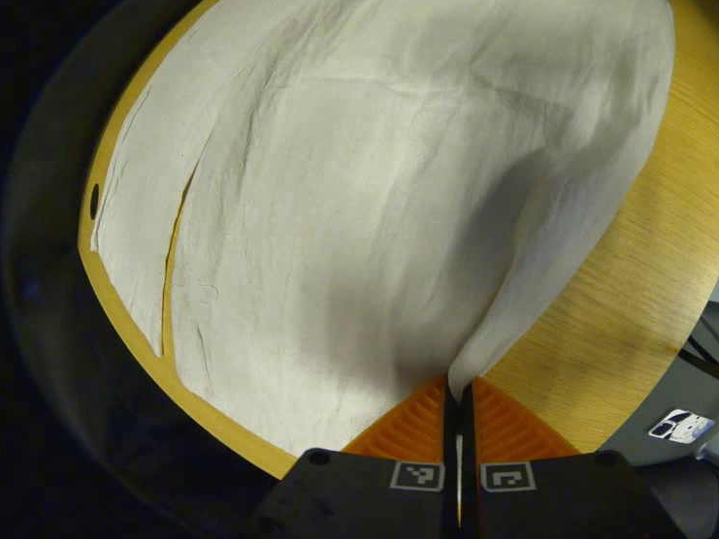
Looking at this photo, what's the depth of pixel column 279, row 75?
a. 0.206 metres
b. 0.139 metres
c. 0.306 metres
b.
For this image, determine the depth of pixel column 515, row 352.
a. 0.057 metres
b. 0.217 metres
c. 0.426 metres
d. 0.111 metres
d.
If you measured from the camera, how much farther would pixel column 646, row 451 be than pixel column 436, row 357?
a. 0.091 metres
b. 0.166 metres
b.
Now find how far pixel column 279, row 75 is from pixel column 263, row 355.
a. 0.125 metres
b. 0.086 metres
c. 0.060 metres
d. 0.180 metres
d.
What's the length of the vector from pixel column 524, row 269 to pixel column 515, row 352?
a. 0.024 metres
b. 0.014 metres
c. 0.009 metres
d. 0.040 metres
d.
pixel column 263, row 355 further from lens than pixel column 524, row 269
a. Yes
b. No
a.
